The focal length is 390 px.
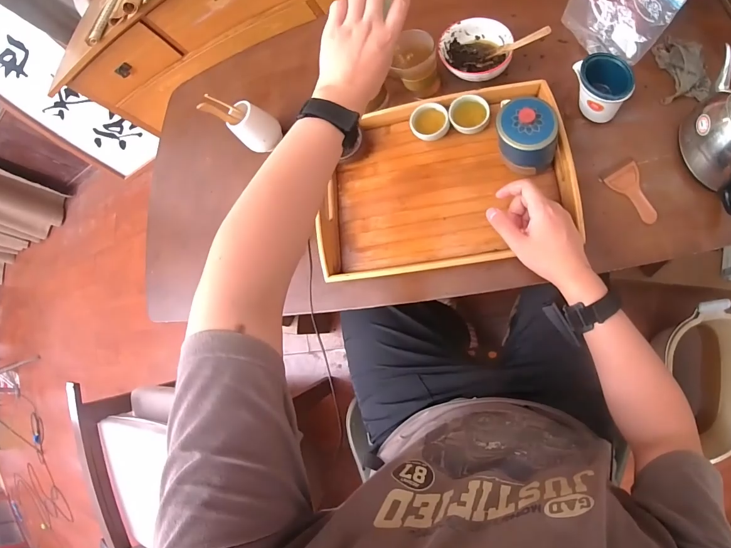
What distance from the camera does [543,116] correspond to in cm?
38.9

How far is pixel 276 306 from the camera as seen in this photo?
0.311 metres

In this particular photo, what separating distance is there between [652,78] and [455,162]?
0.358 metres

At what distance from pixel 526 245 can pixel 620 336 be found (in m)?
0.146

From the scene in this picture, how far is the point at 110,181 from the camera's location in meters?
2.123

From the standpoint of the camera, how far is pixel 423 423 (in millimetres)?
524

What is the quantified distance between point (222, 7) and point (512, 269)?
2.722 ft

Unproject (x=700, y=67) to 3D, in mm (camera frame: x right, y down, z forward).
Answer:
(495, -316, 357)

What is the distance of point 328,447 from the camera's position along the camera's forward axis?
1.217 metres

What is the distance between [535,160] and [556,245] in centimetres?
11.4

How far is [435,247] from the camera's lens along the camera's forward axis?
1.709ft

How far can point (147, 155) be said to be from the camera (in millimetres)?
1853

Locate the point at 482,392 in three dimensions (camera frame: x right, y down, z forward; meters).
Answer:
(0.167, 0.177, 0.535)

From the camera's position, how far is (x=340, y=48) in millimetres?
360

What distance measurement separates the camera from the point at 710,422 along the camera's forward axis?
2.436 feet

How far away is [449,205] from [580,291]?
0.730 feet

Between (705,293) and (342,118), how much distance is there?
97.3 centimetres

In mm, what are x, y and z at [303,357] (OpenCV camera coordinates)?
(-223, 288, 1323)
